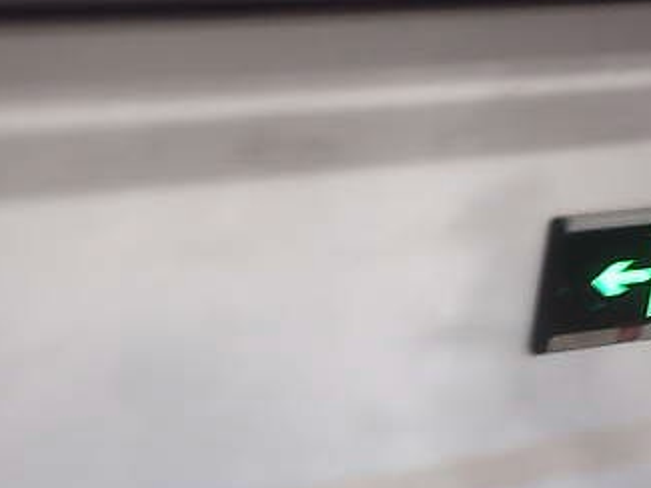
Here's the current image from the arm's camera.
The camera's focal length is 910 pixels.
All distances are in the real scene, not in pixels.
The distance from point (171, 423) to point (7, 231) is 10 in.
The distance from the camera to point (543, 389) comes out to 41 in.
Seen from the camera, point (317, 465) lies at a depth of 38 in.
Relative to the camera, point (421, 345) sits at a depth of 37 in.
The camera sees point (245, 487) at a depth of 37 in.
